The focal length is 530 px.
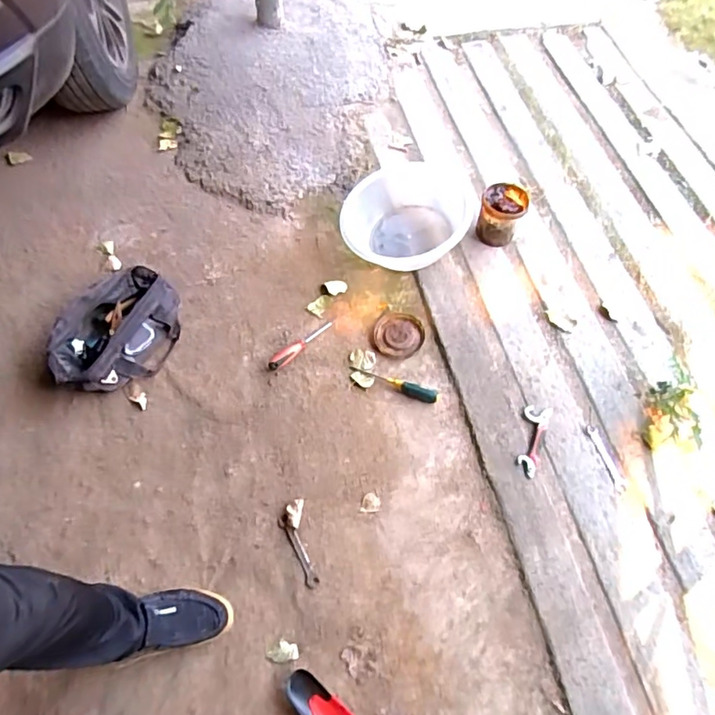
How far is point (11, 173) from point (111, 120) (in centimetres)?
35.0

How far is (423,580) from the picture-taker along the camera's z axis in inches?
41.08

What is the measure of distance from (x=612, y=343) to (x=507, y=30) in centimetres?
121.2

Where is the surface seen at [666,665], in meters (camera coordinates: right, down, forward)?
(0.557, 0.554, 0.957)

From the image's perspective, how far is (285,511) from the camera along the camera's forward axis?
3.668 feet

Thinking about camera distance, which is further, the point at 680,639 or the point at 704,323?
the point at 704,323

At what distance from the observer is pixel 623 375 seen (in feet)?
4.044

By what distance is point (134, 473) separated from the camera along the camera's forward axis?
3.820 ft

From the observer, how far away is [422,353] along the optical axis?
1.289 meters

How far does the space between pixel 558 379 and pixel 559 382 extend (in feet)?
0.037

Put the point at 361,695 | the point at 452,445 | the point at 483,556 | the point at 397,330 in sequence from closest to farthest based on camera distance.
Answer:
1. the point at 361,695
2. the point at 483,556
3. the point at 452,445
4. the point at 397,330

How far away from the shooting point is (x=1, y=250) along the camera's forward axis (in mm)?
1462

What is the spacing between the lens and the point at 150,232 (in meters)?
1.495

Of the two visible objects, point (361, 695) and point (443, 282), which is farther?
point (443, 282)

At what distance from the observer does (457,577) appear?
3.417ft

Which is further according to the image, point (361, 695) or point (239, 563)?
point (239, 563)

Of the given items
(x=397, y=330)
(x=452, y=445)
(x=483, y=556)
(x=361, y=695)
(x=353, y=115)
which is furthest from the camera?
(x=353, y=115)

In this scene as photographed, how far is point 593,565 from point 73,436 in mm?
1134

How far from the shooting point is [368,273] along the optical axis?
1421 millimetres

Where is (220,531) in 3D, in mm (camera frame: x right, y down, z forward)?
(-287, 364, 1110)

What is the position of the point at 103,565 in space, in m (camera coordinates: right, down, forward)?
(-0.512, 0.420, 1.071)

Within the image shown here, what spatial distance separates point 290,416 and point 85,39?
3.645 feet

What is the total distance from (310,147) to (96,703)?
1431mm
